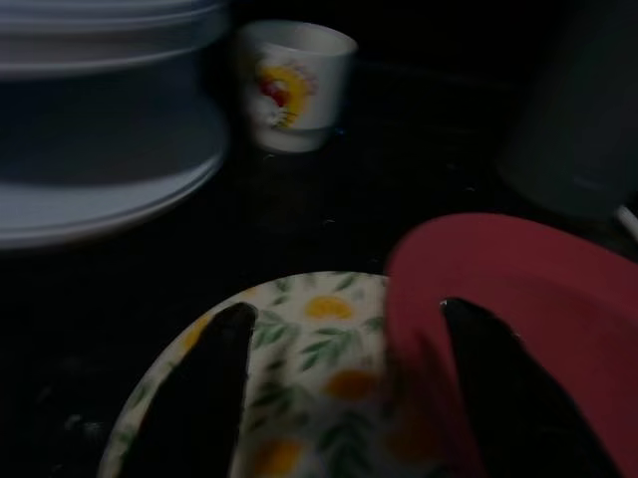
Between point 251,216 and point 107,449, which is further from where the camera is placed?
point 251,216

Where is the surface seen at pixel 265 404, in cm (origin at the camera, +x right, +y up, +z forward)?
(-2.3, -6.6, 15.5)

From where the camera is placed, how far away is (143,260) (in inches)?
8.33

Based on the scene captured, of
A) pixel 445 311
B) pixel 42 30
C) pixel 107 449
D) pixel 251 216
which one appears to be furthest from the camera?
pixel 251 216

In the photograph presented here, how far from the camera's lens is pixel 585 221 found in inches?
13.27

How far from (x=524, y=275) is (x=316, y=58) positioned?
0.635 ft

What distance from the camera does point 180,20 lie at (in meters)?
0.19

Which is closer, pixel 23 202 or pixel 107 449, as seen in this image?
pixel 107 449

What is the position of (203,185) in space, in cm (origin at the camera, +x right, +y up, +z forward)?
(-8.3, 3.5, 27.3)

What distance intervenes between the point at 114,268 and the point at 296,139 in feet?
0.56

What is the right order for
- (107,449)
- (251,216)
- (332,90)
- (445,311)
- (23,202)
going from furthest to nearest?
1. (332,90)
2. (251,216)
3. (23,202)
4. (107,449)
5. (445,311)

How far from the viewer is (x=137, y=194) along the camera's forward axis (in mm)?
226

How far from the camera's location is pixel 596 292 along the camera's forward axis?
0.24 metres

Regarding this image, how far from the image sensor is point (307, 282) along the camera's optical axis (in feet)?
0.68

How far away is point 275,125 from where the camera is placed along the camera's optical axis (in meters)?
0.31

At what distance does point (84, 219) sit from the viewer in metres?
0.20

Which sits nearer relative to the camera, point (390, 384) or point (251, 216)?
point (390, 384)

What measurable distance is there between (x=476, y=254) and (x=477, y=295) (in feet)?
0.10

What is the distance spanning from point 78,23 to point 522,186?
31.9cm

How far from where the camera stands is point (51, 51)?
0.521 ft

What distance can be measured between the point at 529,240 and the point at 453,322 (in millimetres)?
171

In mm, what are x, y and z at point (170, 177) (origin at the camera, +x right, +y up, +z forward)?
(-94, 36, 244)

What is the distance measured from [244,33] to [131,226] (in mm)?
159
